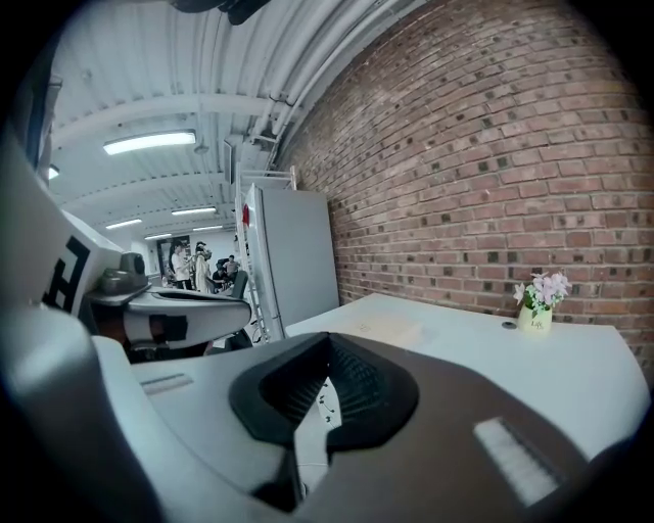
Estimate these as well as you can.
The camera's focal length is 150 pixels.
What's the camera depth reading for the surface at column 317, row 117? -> 46.0 inches
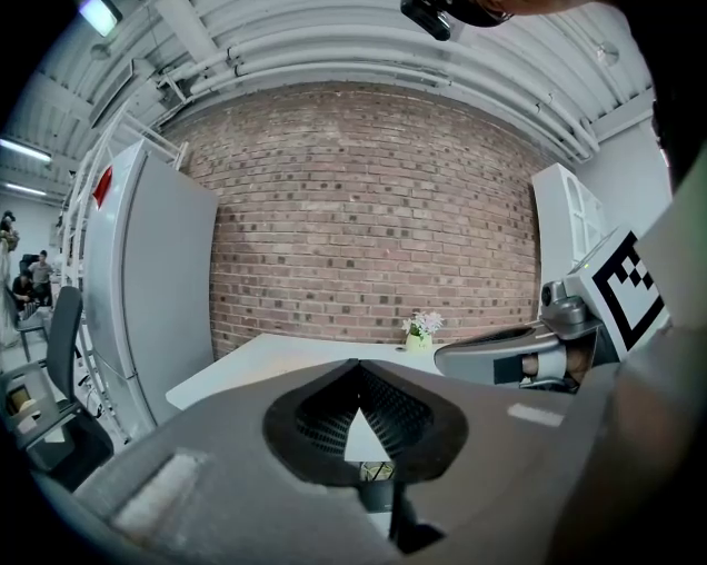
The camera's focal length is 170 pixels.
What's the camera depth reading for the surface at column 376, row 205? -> 32.2 inches
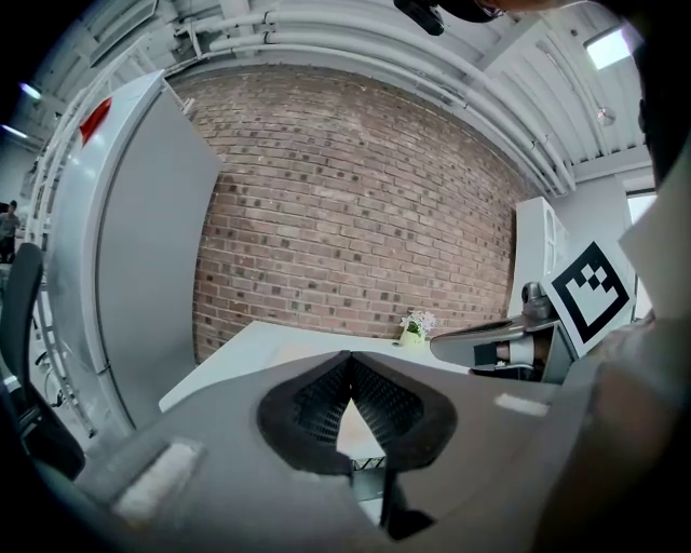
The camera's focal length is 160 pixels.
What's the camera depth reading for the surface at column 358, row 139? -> 30.5 inches
